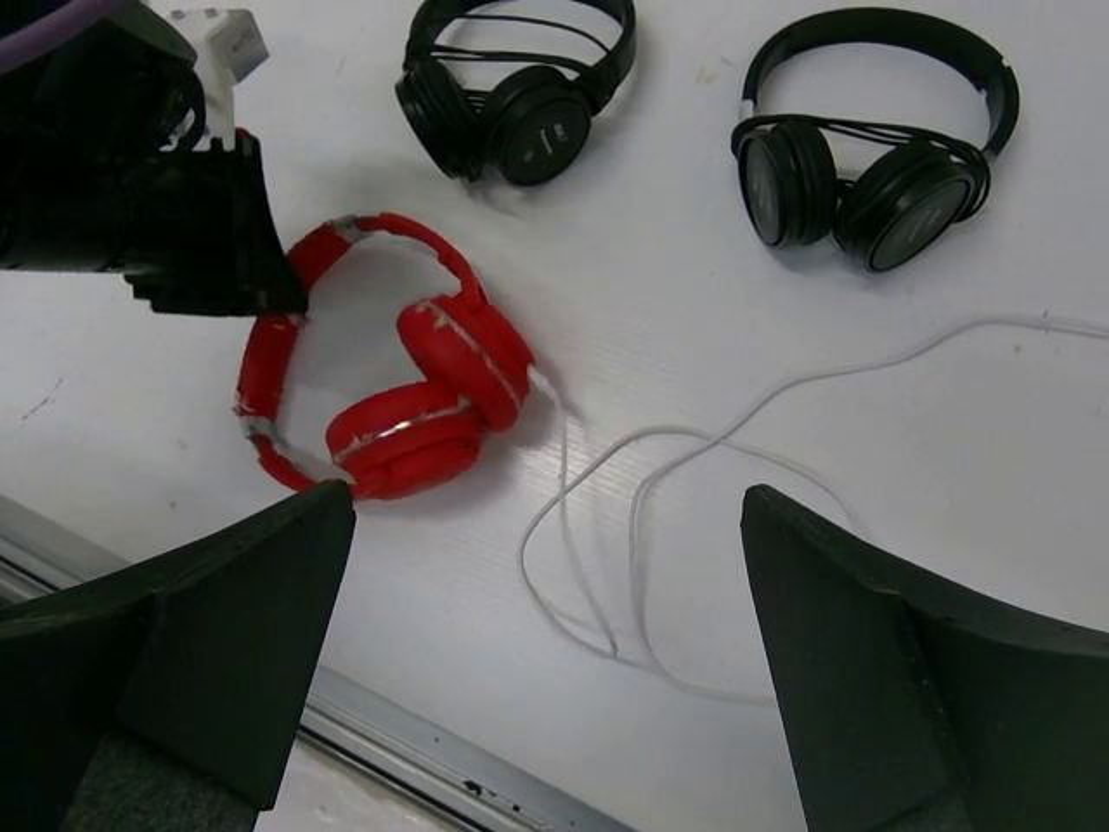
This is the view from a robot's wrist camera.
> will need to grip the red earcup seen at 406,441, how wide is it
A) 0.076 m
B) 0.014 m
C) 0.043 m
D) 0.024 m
A) 0.076 m
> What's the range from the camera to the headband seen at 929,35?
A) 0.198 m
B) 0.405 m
B) 0.405 m
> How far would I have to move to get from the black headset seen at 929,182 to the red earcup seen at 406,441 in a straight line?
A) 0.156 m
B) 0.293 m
B) 0.293 m
